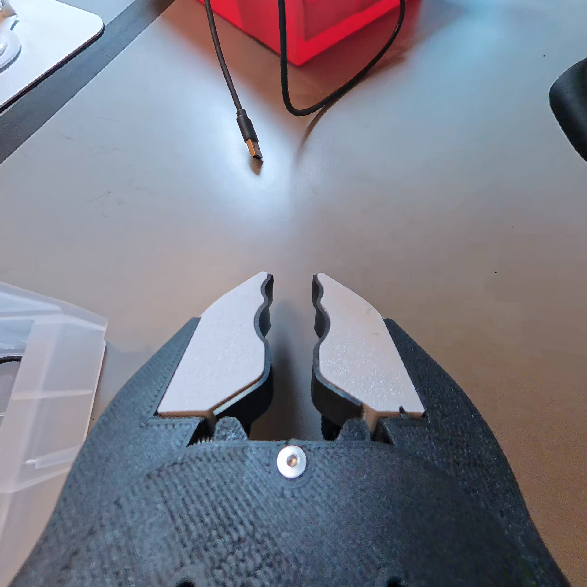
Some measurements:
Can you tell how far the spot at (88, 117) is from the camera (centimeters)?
23.0 cm
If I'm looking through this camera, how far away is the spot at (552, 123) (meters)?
0.200 m
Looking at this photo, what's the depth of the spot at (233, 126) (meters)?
0.218 m
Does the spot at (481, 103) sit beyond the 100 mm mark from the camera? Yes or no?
yes
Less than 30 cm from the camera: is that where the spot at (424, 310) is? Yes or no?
yes
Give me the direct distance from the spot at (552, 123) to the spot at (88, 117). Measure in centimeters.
40.3 cm
